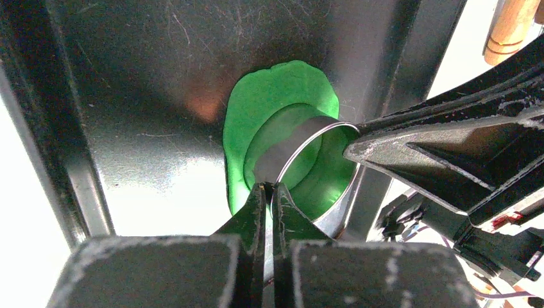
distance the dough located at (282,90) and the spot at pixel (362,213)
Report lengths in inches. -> Approx. 7.7 in.
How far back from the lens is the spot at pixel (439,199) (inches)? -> Approx. 6.4 in.
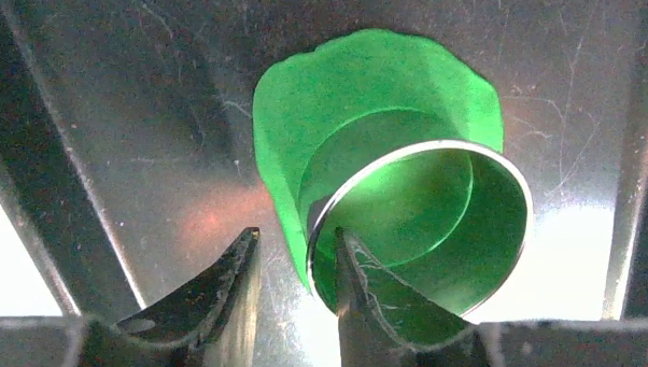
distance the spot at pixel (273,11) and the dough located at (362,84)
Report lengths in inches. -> Approx. 1.4 in.
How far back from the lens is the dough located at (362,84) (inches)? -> Approx. 6.0 in.
